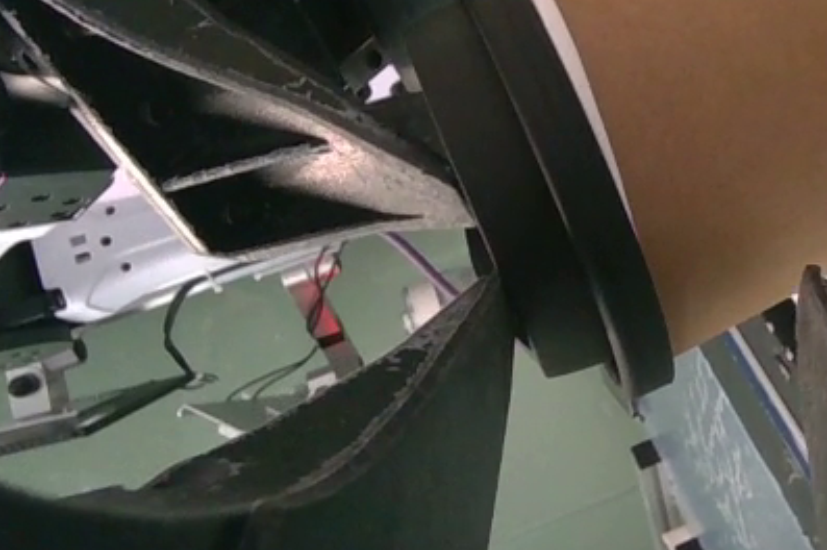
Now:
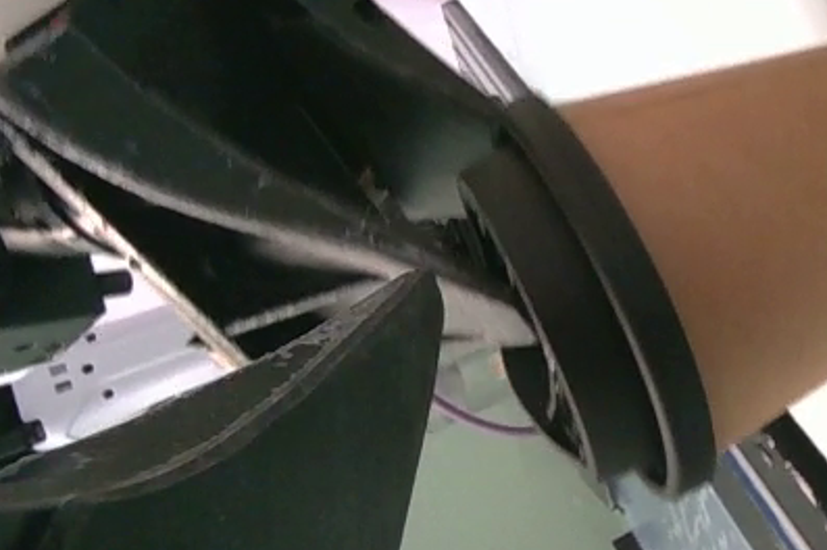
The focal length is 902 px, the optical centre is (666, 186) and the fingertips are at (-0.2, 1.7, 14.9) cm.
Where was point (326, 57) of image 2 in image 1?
out of view
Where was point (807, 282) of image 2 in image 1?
[809, 159]
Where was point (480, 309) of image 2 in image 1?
[417, 184]
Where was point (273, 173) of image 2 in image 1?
[212, 13]
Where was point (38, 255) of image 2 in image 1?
[41, 102]
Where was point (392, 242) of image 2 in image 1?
[332, 101]
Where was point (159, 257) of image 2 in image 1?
[96, 97]
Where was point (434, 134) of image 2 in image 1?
out of view
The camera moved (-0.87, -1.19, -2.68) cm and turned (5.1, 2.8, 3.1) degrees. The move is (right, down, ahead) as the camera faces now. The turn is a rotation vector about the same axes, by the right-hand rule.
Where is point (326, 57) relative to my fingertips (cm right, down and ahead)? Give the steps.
Same point in image 1: out of view, so can't triangulate
Depth by eye ≈ 23.3 cm
Right of the camera = (x - centre x) × depth / focal length = (326 - 666) × 23.3 / 902 = -8.8 cm
Down from the camera = (y - centre y) × depth / focal length = (57 - 186) × 23.3 / 902 = -3.3 cm
From the fingertips = (right, down, depth) - fingertips = (-8.8, -3.3, 23.3) - (-0.2, 1.7, 14.9) = (-8.6, -5.0, 8.4) cm
Between the fingers? no
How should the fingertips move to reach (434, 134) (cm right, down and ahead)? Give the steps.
Same point in image 1: out of view, so can't triangulate
Depth by eye ≈ 23.7 cm
Right of the camera = (x - centre x) × depth / focal length = (434 - 666) × 23.7 / 902 = -6.1 cm
Down from the camera = (y - centre y) × depth / focal length = (134 - 186) × 23.7 / 902 = -1.4 cm
From the fingertips = (right, down, depth) - fingertips = (-6.1, -1.4, 23.7) - (-0.2, 1.7, 14.9) = (-5.9, -3.1, 8.8) cm
Between the fingers? no
